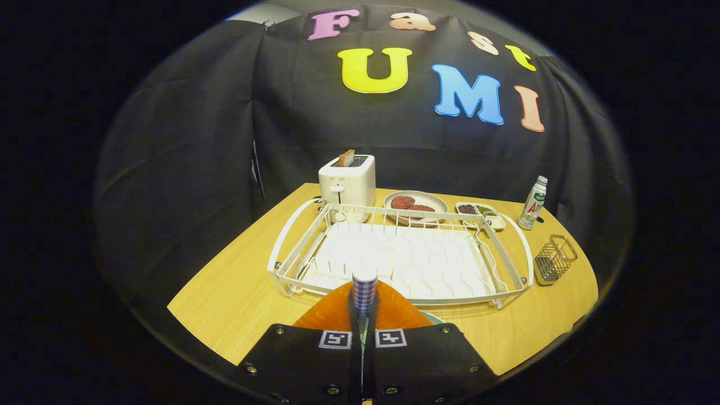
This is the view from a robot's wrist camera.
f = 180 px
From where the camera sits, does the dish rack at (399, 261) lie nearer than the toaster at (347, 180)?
yes
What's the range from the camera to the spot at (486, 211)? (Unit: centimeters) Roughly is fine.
~51cm
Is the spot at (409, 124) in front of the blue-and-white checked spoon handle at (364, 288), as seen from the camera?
no
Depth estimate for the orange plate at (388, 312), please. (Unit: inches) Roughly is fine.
~4in
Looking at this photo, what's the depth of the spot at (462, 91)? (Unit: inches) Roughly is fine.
~21in
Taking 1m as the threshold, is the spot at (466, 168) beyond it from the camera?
no
